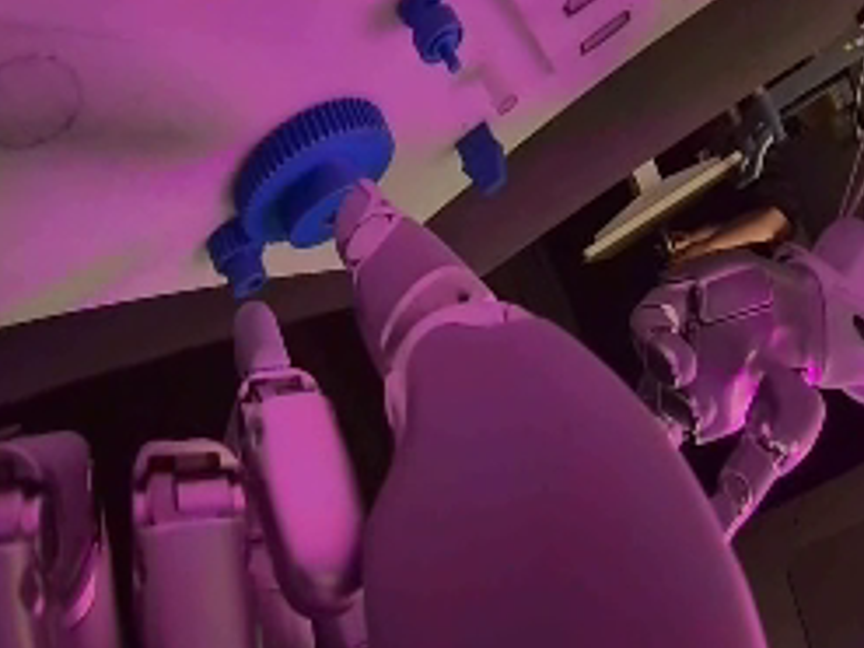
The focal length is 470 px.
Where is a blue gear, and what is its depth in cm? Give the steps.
Location: (295, 183)
Edges: (248, 238), (376, 109)
Size in the image = √((376 − 248)² + (238 − 109)²) = 182 px
Real size ≈ 5.8 cm
Distance = focal length × real size / size in the image = 470 × 5.8 / 182 = 15.0 cm
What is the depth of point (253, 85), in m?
0.12
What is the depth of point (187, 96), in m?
0.10
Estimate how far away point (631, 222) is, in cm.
138.7
